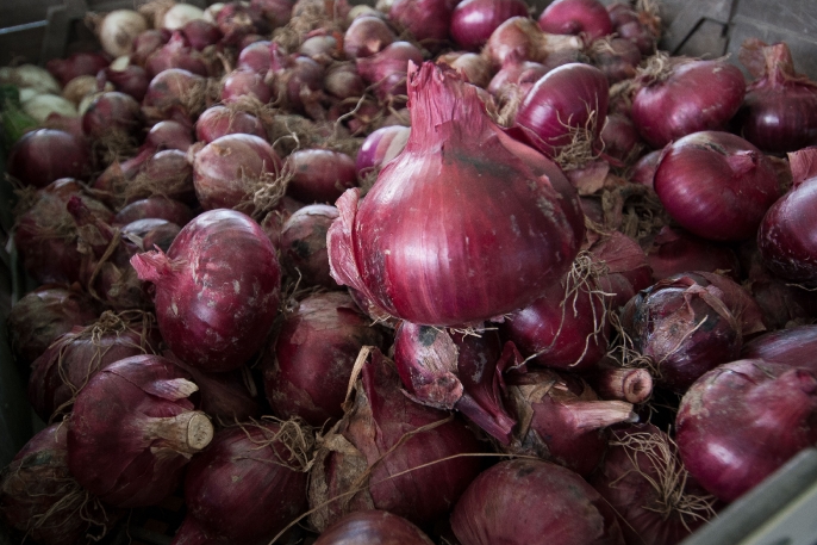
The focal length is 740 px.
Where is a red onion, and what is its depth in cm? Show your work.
Position in the image: (451, 217)
Edge pixels: (442, 324), (461, 81)
Span in pixels = sqrt((461 - 442)**2 + (324 - 81)**2) = 244 px
Actual span ~ 9.8 cm
Depth = focal length * actual span / span in pixels = 740 * 9.8 / 244 = 29.7 cm
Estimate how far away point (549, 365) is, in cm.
34.6
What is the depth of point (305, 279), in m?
0.42
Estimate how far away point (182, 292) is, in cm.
36.5
